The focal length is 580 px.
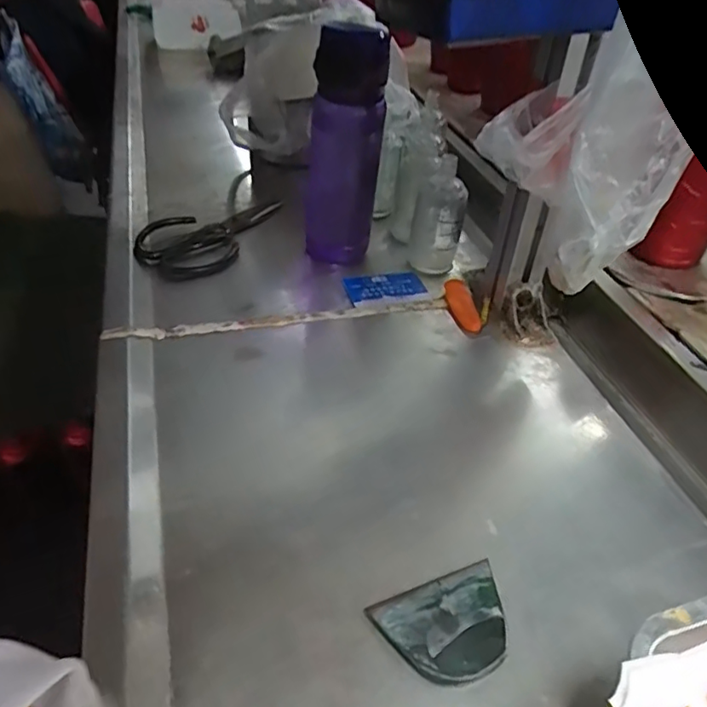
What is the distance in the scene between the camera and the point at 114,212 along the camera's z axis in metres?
0.68

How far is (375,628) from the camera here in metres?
0.34

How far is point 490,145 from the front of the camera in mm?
410

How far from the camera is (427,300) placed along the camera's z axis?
611 mm

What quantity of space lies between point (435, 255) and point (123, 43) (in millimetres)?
919

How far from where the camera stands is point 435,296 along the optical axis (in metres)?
0.62

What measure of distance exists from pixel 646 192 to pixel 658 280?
1.015 feet

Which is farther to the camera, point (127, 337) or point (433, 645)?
point (127, 337)

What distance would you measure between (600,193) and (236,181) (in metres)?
0.54

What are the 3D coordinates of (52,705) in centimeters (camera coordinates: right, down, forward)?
(-13.5, 15.8, 26.2)

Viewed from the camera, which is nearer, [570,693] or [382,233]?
[570,693]

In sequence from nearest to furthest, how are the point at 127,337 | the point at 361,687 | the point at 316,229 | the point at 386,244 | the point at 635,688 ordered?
1. the point at 635,688
2. the point at 361,687
3. the point at 127,337
4. the point at 316,229
5. the point at 386,244

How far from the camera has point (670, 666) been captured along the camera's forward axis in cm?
28.0

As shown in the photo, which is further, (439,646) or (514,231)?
(514,231)

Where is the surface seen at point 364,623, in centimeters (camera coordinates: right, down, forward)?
(0.7, 15.9, 34.5)

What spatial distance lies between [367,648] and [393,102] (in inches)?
23.89

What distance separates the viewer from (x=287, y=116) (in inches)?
30.98

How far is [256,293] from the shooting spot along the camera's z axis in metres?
0.64

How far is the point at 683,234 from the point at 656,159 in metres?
0.31

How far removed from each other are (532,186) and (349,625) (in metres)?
0.33

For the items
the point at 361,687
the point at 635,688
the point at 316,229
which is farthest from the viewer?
the point at 316,229

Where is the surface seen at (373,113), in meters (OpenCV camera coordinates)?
(0.019, -0.231, 0.562)

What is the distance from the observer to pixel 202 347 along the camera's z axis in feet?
1.78
